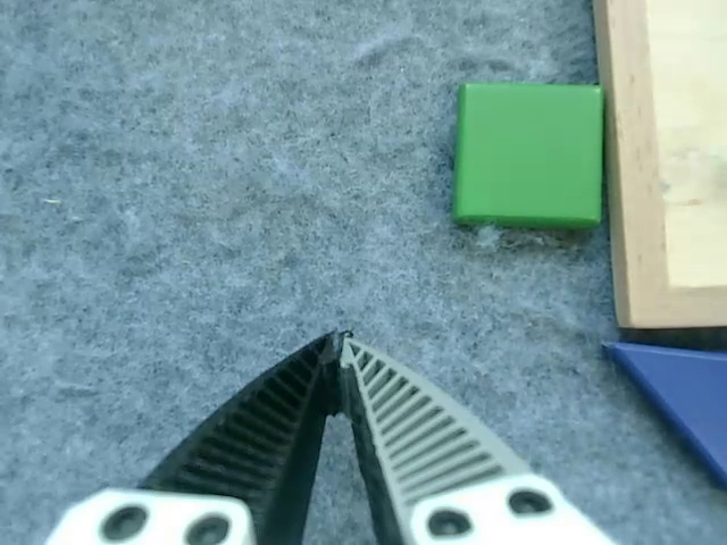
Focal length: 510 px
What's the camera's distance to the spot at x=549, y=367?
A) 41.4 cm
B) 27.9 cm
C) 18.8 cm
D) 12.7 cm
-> D
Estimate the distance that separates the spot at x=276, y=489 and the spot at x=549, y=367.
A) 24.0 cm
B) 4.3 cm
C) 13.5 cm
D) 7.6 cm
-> D
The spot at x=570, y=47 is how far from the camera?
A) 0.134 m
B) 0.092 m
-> A
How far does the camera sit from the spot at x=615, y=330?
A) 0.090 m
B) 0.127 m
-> B
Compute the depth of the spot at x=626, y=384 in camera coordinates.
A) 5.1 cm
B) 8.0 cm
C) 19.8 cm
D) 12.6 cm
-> D
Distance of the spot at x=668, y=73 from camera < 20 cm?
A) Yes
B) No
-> A
